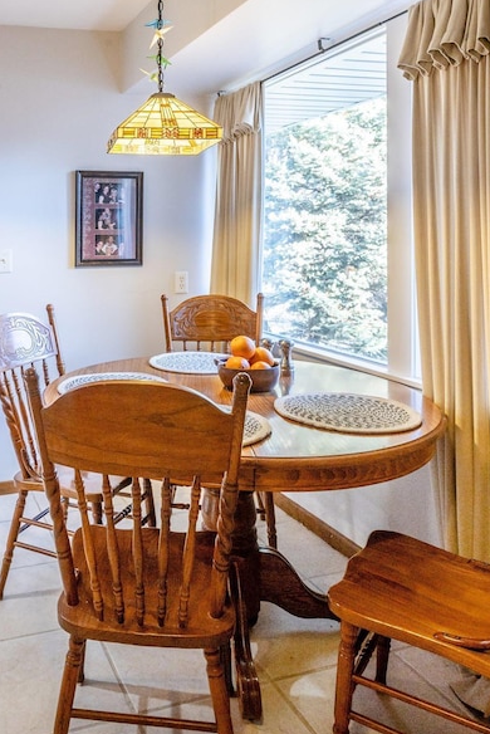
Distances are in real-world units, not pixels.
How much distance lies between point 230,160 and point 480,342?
2072mm

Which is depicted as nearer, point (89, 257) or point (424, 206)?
point (424, 206)

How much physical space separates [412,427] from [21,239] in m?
2.50

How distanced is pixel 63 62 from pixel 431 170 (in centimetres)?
219

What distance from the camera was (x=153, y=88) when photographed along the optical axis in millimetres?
3782

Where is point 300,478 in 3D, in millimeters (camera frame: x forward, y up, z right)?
(1639, -259, 128)

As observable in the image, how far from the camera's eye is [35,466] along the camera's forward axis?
248 cm

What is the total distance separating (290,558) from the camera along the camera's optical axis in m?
2.92

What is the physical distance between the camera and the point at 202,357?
2897mm

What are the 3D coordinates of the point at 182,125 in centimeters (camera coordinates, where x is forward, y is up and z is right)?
(230, 75, -20)

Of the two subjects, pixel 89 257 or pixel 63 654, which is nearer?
pixel 63 654

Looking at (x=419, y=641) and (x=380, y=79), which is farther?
(x=380, y=79)

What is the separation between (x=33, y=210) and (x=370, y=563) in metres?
2.70

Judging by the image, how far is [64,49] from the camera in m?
3.68

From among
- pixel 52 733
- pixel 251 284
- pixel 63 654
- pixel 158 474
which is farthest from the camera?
pixel 251 284

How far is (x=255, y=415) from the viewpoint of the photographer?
201cm

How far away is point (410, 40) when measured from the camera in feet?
7.71

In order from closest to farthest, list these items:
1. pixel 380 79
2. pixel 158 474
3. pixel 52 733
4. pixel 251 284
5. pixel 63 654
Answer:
pixel 158 474 < pixel 52 733 < pixel 63 654 < pixel 380 79 < pixel 251 284

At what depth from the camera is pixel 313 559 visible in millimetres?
2917

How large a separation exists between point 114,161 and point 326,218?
1.26 meters

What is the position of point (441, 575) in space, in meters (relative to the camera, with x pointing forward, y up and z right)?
(1.73, -0.51, 0.48)

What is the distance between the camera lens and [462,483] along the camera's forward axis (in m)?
2.13

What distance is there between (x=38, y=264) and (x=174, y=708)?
8.17 feet
